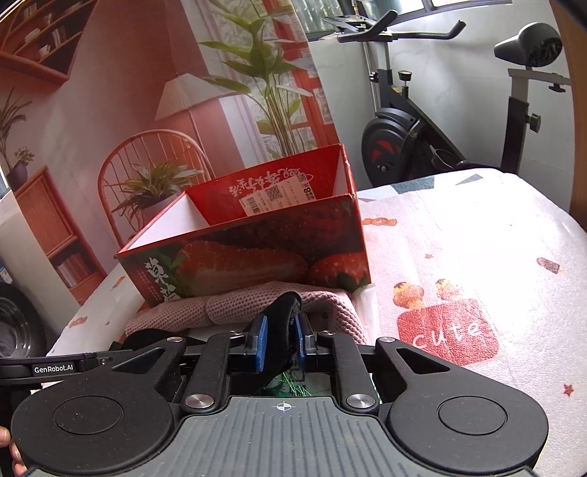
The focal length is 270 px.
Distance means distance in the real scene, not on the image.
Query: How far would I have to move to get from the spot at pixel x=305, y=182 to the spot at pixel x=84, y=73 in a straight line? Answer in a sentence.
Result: My estimate is 0.874 metres.
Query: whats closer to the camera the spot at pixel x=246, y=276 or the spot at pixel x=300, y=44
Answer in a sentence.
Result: It looks like the spot at pixel x=246, y=276 is nearer.
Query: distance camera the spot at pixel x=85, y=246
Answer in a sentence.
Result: I'd say 0.837 metres.
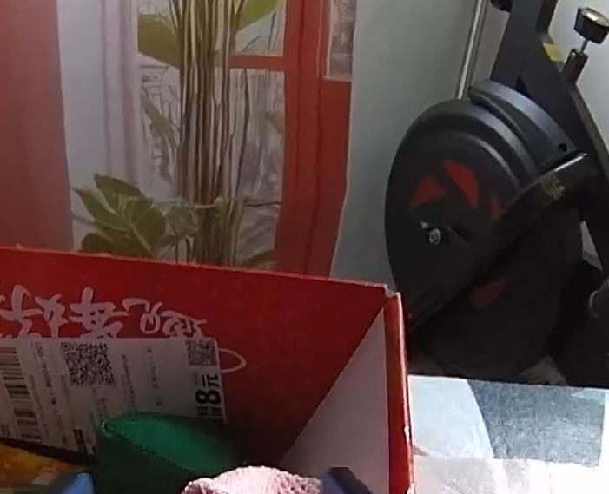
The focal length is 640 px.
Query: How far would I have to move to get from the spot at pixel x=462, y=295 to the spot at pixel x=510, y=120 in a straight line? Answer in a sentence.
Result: My estimate is 0.317 metres.
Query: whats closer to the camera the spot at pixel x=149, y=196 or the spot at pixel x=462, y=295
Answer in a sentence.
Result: It looks like the spot at pixel x=149, y=196 is nearer.
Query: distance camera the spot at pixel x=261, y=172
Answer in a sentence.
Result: I'd say 0.877 metres.
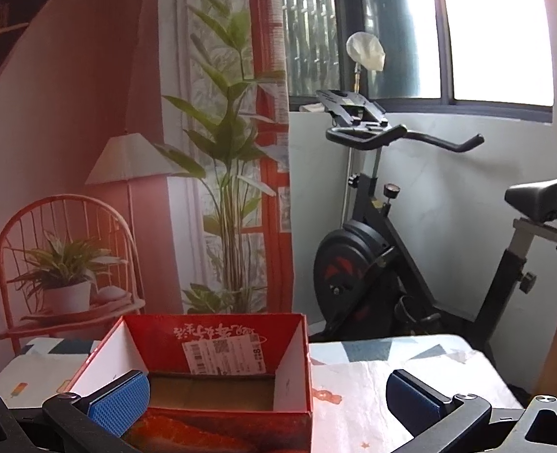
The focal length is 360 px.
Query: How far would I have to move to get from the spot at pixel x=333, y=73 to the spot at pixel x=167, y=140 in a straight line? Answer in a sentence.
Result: My estimate is 1.173 metres.
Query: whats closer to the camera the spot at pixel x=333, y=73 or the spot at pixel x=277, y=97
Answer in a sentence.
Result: It looks like the spot at pixel x=277, y=97 is nearer.
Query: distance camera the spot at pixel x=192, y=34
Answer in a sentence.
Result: I'd say 0.931 metres.
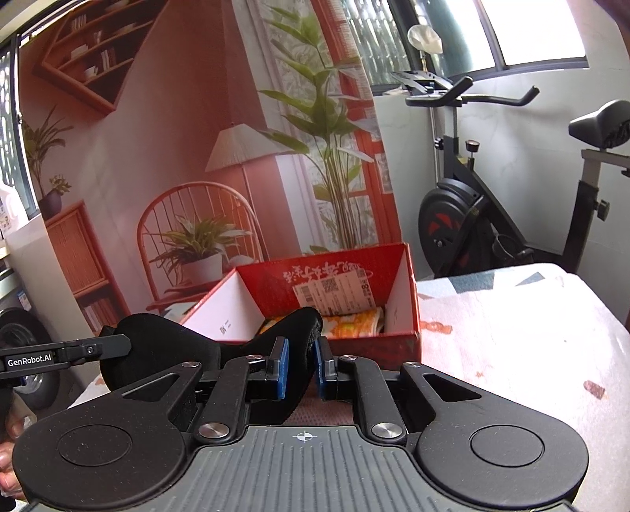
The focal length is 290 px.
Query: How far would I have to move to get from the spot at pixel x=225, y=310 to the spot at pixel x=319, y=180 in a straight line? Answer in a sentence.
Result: My estimate is 0.627 metres.
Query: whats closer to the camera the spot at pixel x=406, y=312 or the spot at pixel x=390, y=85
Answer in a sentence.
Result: It looks like the spot at pixel x=406, y=312 is nearer.
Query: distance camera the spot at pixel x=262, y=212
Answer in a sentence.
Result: I'd say 0.943 metres.
